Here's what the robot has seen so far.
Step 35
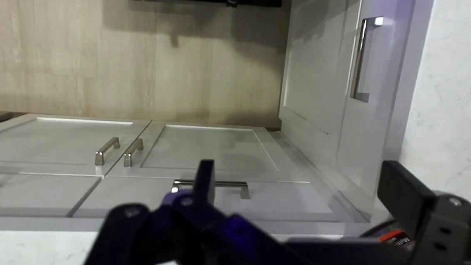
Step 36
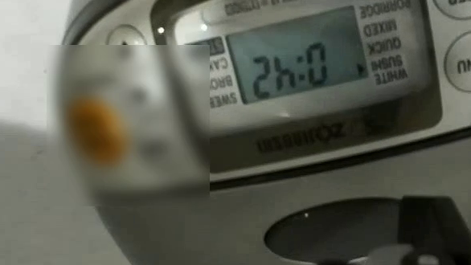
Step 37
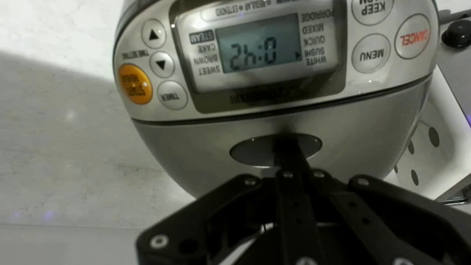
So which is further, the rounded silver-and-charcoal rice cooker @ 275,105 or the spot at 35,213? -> the spot at 35,213
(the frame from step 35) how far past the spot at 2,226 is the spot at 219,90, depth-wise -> about 84.3 cm
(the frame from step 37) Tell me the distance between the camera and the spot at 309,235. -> about 8.0 cm
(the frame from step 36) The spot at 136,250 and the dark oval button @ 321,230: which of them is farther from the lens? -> the spot at 136,250
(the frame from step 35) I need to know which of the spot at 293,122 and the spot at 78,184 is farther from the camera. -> the spot at 293,122
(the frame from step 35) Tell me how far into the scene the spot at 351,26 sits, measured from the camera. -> about 62.8 cm
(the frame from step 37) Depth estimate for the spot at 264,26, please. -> about 13.5 cm
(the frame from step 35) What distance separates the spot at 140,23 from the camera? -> about 117.2 cm
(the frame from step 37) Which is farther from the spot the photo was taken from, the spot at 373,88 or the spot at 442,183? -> the spot at 442,183
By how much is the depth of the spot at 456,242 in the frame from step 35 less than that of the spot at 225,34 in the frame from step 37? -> 5.1 cm
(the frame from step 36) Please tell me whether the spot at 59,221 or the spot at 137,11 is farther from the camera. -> the spot at 59,221
